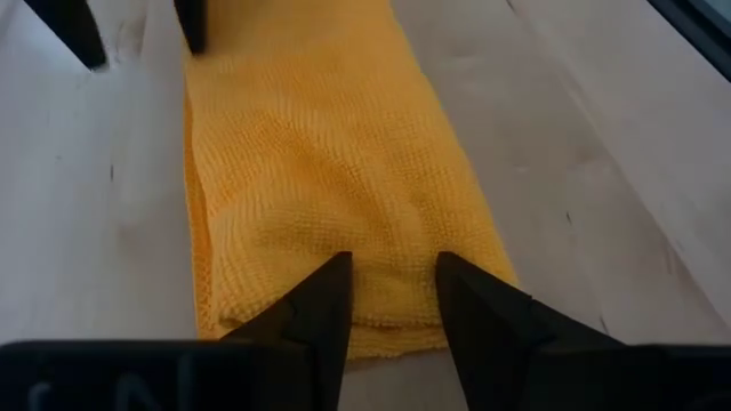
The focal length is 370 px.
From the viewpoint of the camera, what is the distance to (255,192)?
11.7 cm

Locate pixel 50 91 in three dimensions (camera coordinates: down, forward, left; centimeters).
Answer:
(-5.6, 17.5, 15.2)

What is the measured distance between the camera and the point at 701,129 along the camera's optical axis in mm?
127

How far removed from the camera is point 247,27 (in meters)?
0.162

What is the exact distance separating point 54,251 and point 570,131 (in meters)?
0.192

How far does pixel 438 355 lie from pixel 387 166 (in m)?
0.060

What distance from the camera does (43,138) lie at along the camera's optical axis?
0.161m

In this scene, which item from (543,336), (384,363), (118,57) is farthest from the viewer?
(118,57)

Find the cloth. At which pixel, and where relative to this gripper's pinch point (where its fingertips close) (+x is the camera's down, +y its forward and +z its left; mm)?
(321,194), offset (-23, 8, 25)

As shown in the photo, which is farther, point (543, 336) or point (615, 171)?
point (615, 171)

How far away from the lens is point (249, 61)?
152 millimetres

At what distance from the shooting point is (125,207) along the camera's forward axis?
0.139 meters

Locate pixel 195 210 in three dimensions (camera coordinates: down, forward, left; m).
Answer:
(0.001, 0.130, 0.061)

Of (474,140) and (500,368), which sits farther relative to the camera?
(474,140)

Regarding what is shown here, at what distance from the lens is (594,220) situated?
11.6 centimetres

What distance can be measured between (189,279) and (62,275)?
48 millimetres

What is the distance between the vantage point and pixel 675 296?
0.339 ft

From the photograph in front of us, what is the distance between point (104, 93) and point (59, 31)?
1.55 inches
